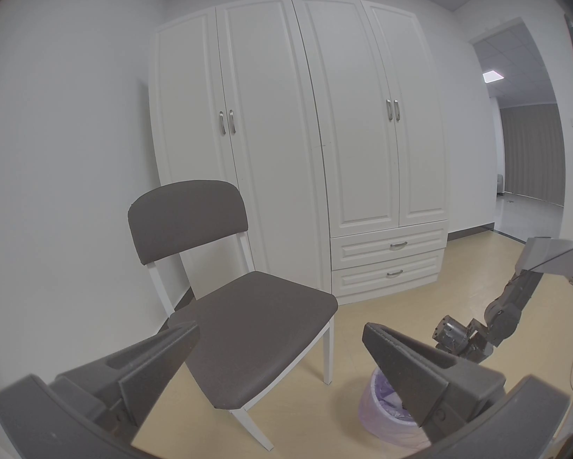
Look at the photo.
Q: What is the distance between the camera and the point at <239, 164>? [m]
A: 0.781m
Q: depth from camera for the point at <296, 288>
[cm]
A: 53.3cm
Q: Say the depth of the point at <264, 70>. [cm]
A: 66.4cm
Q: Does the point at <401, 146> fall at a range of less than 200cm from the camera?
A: yes
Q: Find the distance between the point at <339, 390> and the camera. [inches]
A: 21.0in
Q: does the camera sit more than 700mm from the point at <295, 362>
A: no
